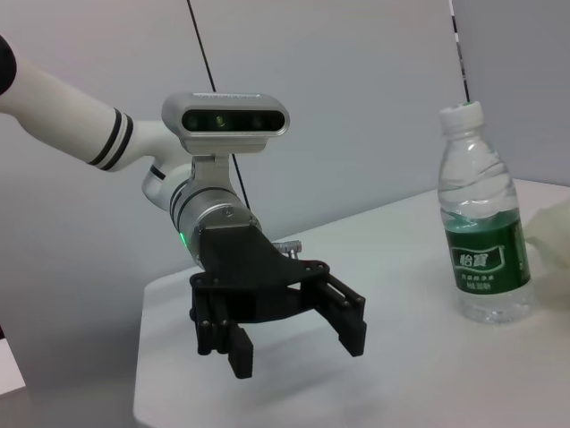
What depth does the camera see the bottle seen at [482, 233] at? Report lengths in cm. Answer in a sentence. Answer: Relative to the camera, the bottle seen at [482, 233] sits at a depth of 42.2 centimeters.
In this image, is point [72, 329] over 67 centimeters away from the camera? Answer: yes
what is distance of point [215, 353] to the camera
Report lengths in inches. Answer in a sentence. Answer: In this image, the depth of point [215, 353] is roughly 20.7 inches.
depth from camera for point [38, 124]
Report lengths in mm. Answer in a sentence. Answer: From the viewpoint of this photo, point [38, 124] is 485 millimeters away.
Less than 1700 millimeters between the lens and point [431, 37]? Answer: yes
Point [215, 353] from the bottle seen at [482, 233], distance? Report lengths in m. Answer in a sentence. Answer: Point [215, 353] and the bottle seen at [482, 233] sit about 0.272 meters from each other.
